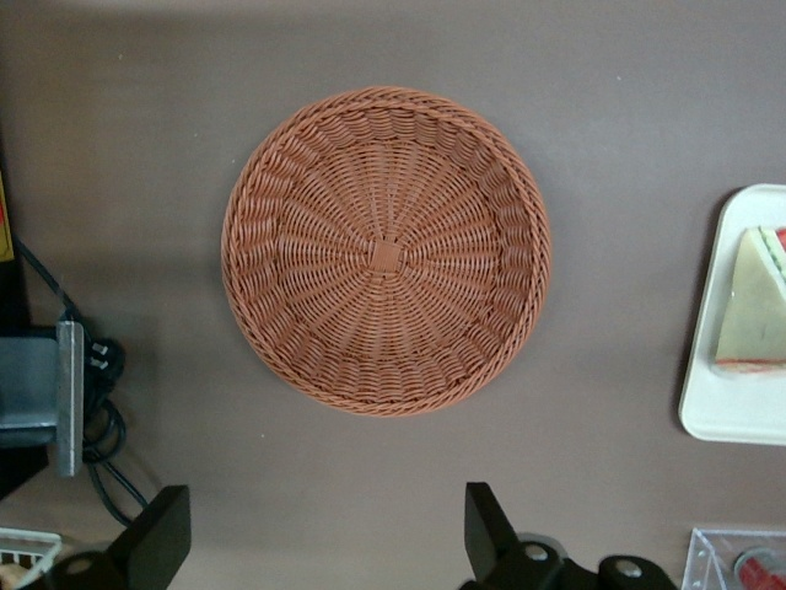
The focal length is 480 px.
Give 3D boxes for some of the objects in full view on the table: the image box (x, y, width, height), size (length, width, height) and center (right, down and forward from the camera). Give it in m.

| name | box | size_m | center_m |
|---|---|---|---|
| brown wicker basket | [222, 87, 328, 328] | [0.284, 0.282, 0.058] | [-0.007, -0.033, 0.449] |

